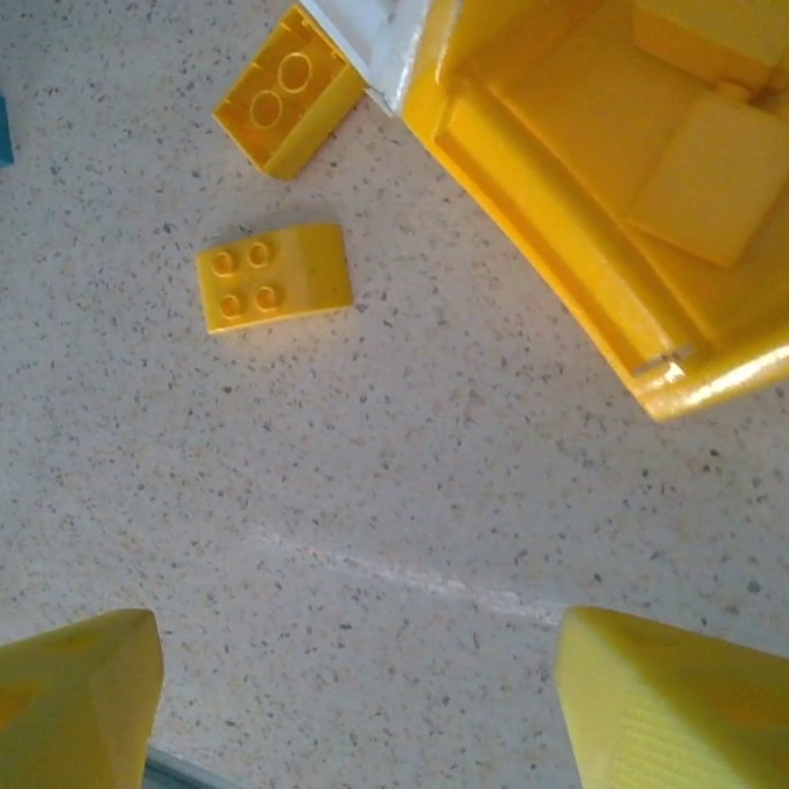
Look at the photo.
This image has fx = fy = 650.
State the lateral offset of the yellow bin at (559,214) with respect to the gripper tips. Round it. Answer: 2 inches to the right
Does the robot need to move its hand up or down, as its camera sees things, to point at the yellow bin at (559,214)? Answer: Up
how far do the fingers have to go forward to get to the yellow bin at (559,214)
Round it. Answer: 4 inches
